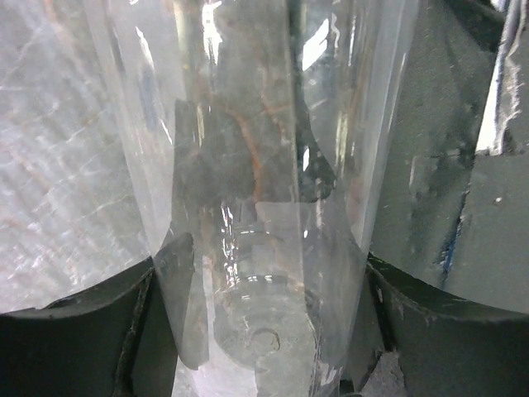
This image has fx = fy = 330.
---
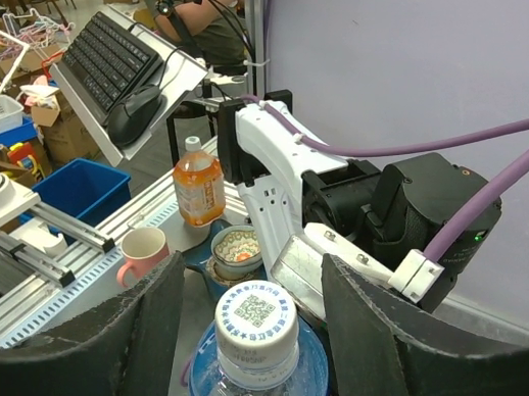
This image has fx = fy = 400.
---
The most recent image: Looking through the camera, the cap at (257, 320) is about 13.7 cm away.
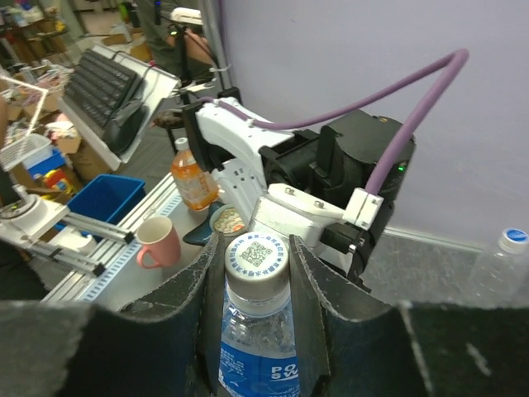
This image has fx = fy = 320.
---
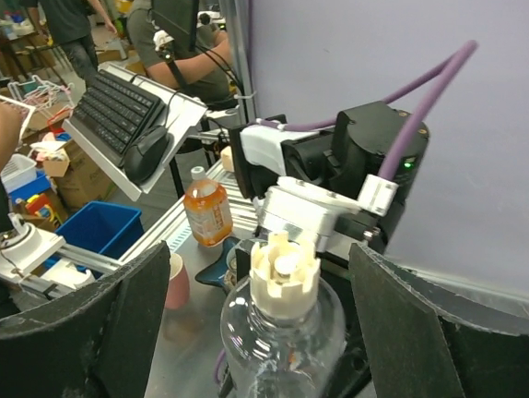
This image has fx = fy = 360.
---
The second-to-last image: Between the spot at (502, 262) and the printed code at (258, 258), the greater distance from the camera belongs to the spot at (502, 262).
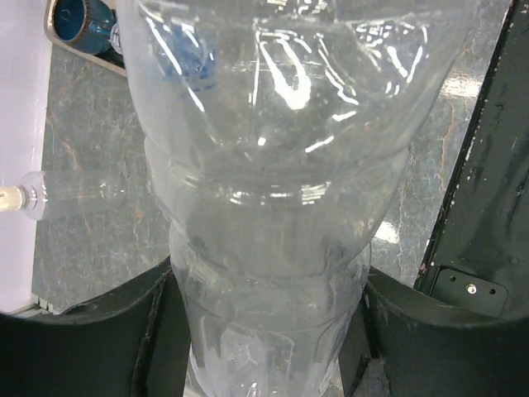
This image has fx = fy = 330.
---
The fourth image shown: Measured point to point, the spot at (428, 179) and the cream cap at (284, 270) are 63.5 cm apart.
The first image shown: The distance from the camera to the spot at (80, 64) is 12.2 cm.
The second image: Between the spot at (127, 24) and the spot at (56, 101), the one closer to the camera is the spot at (127, 24).
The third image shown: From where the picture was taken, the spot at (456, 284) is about 63.1 cm away.
